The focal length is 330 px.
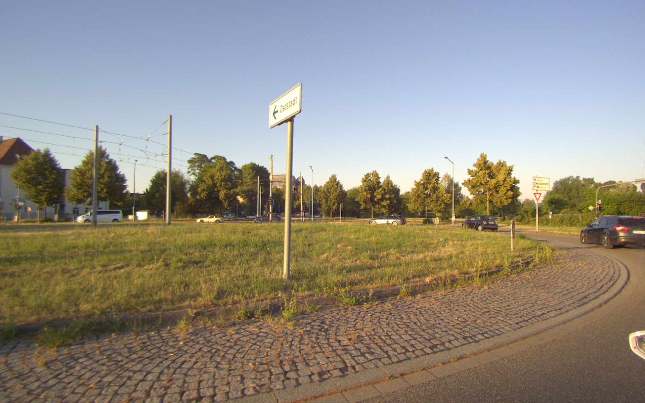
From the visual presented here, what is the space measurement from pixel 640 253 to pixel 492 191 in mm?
39015

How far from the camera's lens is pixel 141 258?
6.93 m

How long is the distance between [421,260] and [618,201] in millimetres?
56086

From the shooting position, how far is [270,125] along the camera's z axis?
20.3ft

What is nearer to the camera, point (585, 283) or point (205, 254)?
point (585, 283)

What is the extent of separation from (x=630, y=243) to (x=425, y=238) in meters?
11.2

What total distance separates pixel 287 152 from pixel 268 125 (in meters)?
0.83

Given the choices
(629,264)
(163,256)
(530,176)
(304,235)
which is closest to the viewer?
(163,256)

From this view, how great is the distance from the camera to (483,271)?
7039mm

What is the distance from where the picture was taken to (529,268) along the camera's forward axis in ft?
25.1

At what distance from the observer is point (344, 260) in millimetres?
7119

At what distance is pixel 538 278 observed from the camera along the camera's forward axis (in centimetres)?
671

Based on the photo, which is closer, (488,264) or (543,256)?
(488,264)

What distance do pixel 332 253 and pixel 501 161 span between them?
48.2 m

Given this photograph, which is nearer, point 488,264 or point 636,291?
point 636,291

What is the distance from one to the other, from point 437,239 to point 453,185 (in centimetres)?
5300

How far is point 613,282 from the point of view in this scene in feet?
21.8

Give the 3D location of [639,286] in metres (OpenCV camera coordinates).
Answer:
(6.13, 1.55, 6.45)

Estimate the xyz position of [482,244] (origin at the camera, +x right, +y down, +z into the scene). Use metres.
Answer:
(5.41, 1.33, 11.36)

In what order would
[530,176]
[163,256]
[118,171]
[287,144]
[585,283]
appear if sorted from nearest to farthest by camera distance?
[287,144] → [585,283] → [163,256] → [530,176] → [118,171]

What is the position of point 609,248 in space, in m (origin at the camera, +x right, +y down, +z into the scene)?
(11.61, 1.74, 13.51)

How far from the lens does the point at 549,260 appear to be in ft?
29.9

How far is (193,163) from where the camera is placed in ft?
235
